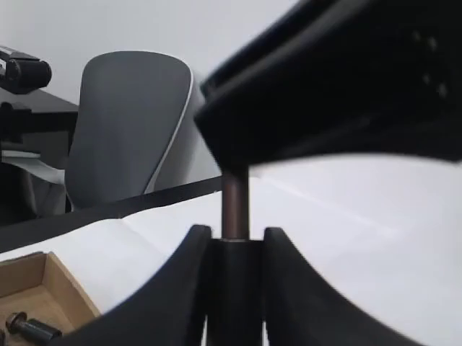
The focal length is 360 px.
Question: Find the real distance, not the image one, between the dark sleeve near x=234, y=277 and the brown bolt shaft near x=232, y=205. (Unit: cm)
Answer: About 2.1 cm, straight-line.

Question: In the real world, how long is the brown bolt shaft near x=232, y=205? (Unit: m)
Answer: 0.021 m end to end.

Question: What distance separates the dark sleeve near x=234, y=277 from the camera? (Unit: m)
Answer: Depth: 0.103 m.

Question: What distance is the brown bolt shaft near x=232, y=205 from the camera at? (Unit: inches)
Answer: Estimated at 4.3 in.

